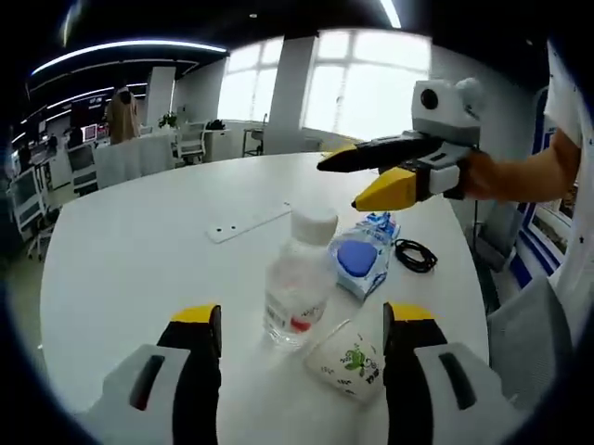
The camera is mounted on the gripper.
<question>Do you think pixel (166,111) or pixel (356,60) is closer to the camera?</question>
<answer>pixel (356,60)</answer>
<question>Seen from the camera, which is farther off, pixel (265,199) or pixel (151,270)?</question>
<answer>pixel (265,199)</answer>
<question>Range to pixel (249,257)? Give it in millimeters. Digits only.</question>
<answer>340</answer>
